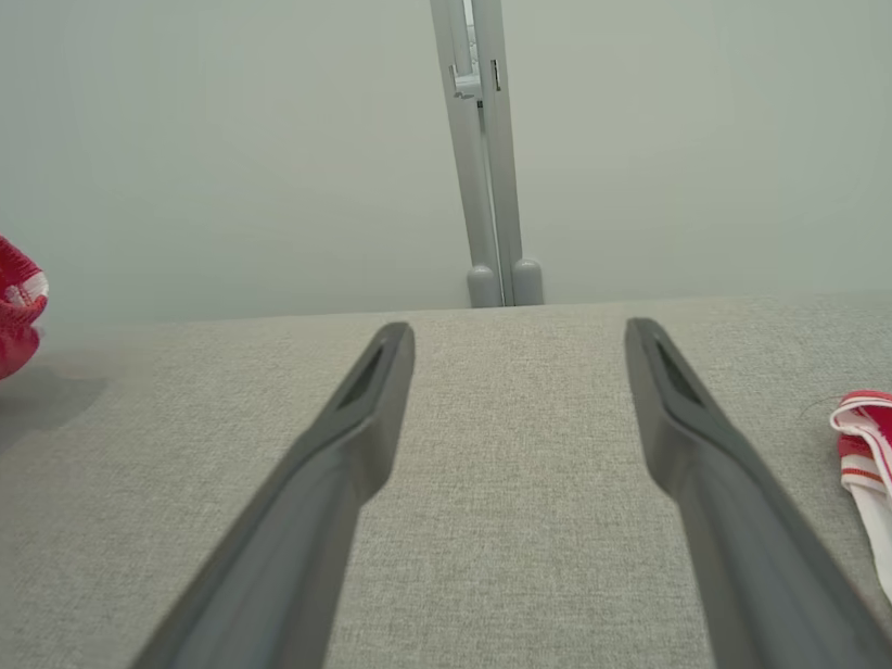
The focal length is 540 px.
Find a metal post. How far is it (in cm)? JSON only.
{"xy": [496, 121], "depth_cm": 63.6}
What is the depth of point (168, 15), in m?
0.592
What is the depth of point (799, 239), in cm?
67.9
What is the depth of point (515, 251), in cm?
71.5
